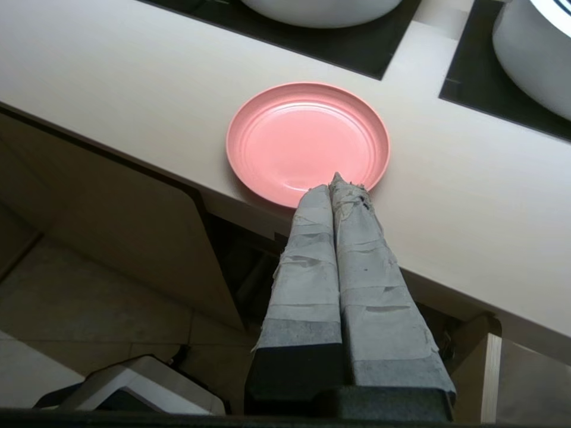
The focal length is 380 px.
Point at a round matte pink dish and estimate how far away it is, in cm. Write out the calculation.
Pixel: (307, 132)
Edges: (229, 160), (382, 123)
Size in the image = sqrt((382 - 229)**2 + (160 - 123)**2) = 157 px
Physical size ~ 19.2 cm
Depth = focal length * physical size / size in the image = 380 * 19.2 / 157 = 46.5 cm
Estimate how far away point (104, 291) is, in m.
1.27
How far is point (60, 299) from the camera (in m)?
1.25
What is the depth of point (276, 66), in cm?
54.1
